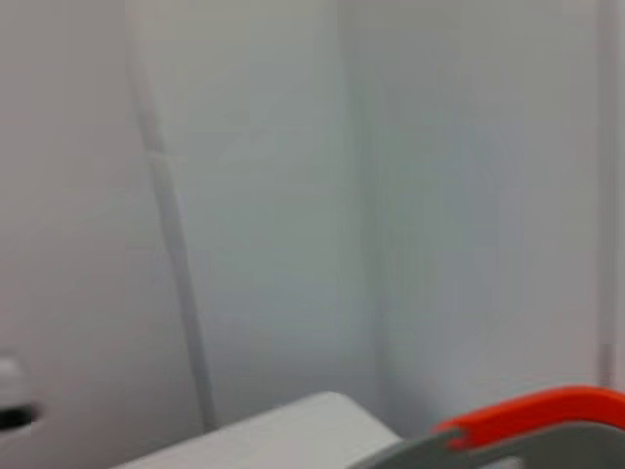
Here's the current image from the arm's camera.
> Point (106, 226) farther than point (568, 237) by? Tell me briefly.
The range offset of point (106, 226) beyond point (568, 237) is 22.9 cm.
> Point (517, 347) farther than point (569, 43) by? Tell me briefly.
The range offset of point (517, 347) beyond point (569, 43) is 10.4 cm.
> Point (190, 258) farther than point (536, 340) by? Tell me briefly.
The range offset of point (190, 258) beyond point (536, 340) is 21.9 cm.
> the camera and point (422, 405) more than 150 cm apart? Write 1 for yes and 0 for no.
0
